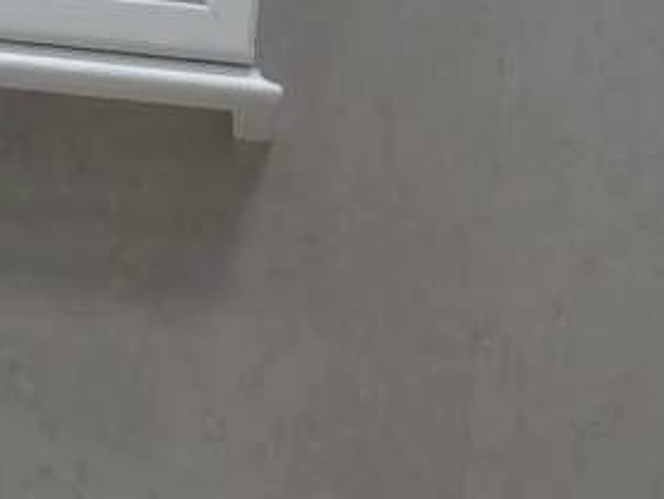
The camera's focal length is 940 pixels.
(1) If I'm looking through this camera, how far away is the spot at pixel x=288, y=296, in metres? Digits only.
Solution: 0.683
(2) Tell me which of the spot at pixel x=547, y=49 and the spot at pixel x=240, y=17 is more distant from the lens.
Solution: spot at pixel x=547, y=49
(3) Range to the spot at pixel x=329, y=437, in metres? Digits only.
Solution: 0.679
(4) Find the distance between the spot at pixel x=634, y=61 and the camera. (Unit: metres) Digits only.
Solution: 0.721
